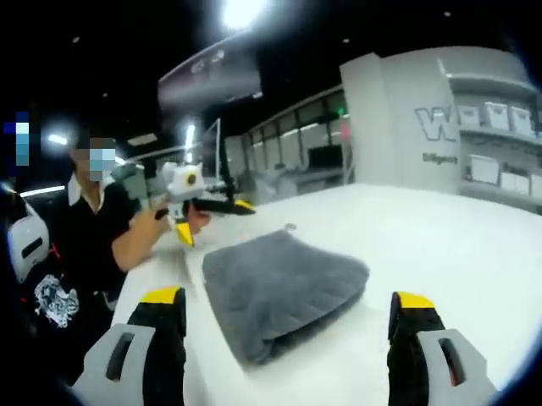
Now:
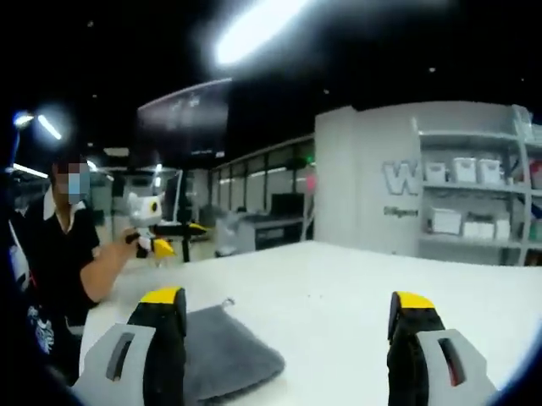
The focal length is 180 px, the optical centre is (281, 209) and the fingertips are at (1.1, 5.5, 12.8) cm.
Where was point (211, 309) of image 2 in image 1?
[272, 234]
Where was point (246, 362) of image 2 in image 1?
[323, 278]
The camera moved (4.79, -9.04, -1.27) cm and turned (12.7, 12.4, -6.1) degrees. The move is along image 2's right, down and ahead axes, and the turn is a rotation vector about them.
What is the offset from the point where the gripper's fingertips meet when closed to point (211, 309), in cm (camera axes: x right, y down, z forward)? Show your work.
In image 1: (272, 234)
Lens distortion: too large to triangulate
Depth ≈ 28.5 cm
Right of the camera ≈ -13.3 cm
Down from the camera ≈ 19.0 cm
From the fingertips = (right, down, depth) − fingertips = (-13.3, 19.0, 28.5) − (1.1, 5.5, 12.8) = (-14.4, 13.5, 15.7) cm
Between the fingers? no
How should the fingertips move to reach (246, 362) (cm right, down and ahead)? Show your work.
In image 1: (323, 278)
Lens distortion: too large to triangulate
Depth ≈ 16.9 cm
Right of the camera ≈ -4.5 cm
Down from the camera ≈ 20.0 cm
From the fingertips = (right, down, depth) − fingertips = (-4.5, 20.0, 16.9) − (1.1, 5.5, 12.8) = (-5.6, 14.5, 4.1) cm
Between the fingers? no
